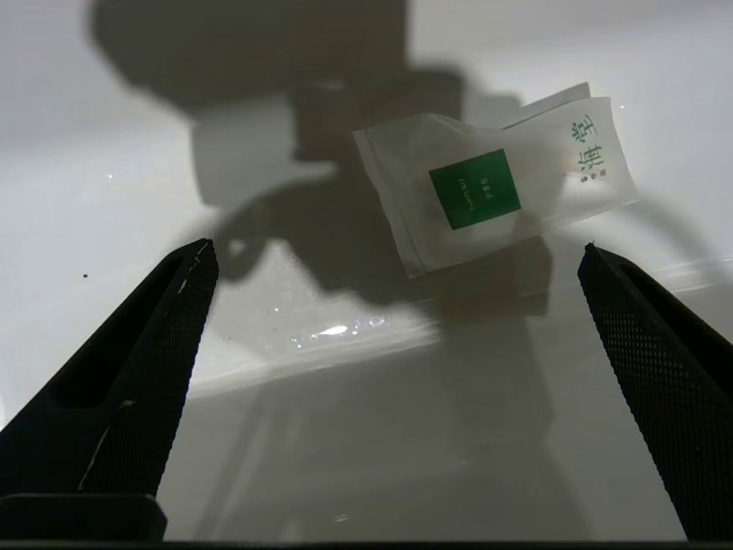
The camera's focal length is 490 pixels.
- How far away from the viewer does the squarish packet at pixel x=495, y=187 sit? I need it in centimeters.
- 19 cm
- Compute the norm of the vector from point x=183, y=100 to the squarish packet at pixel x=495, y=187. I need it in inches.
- 5 in
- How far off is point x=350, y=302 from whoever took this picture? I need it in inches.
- 9 in
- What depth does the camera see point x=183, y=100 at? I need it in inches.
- 7 in
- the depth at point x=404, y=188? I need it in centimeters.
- 19 cm
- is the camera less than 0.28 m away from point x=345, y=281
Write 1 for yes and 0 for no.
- 1
